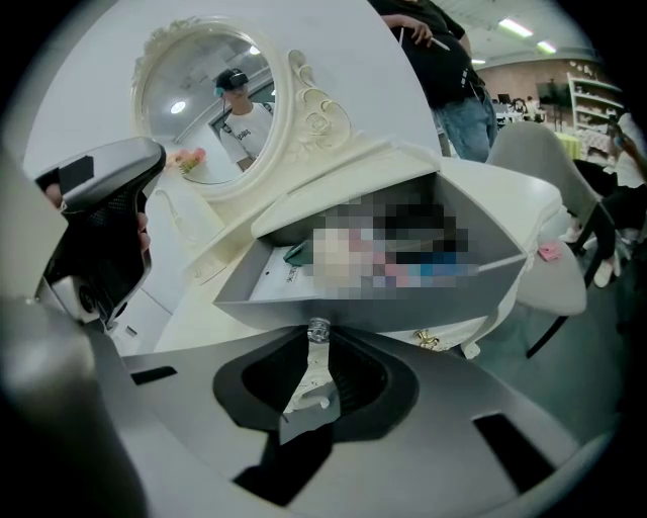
From where this photo was taken, how far away is the surface at <301, 318>? Answer: 11.5cm
How far from the camera would you say the surface at <299, 136> is? Answer: 34.9cm
Estimate the distance between the camera and the surface at <364, 134>. Answer: 36.5cm
Estimate depth: the surface at <188, 265>. Answer: 37.9cm
Measure how far the surface at <303, 161> and the surface at <301, 318> are from each other. Answer: 42.1cm
Of the surface at <303, 161> and the surface at <192, 246>, which sits deeper in the scene? Answer: the surface at <192, 246>
Report the depth value at the surface at <343, 179>. Answer: 21.1cm
What's the 3D distance the surface at <188, 265> to the surface at <364, 134>? Answer: 65.3cm
